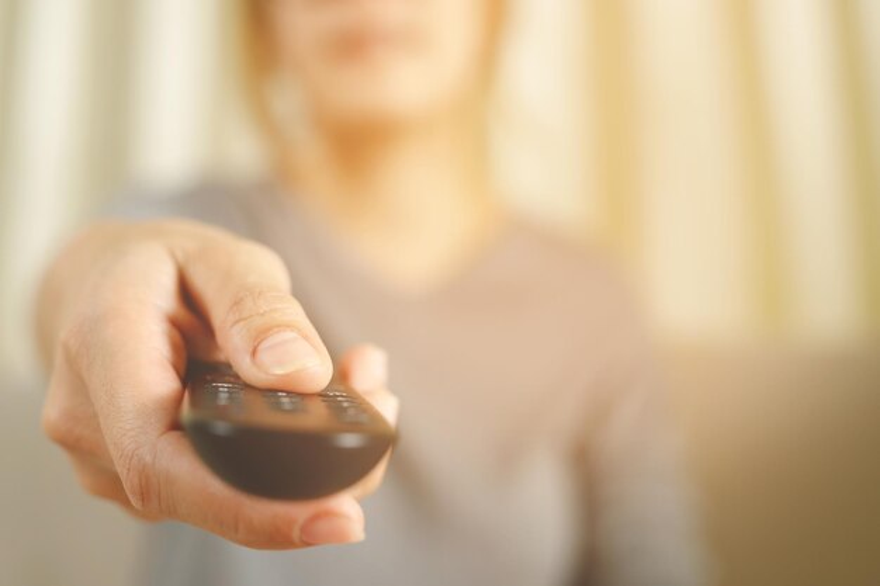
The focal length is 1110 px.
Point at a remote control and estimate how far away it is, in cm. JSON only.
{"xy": [281, 433], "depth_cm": 25.0}
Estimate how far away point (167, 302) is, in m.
0.347
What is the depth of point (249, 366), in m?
0.303
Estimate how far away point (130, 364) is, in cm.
31.1
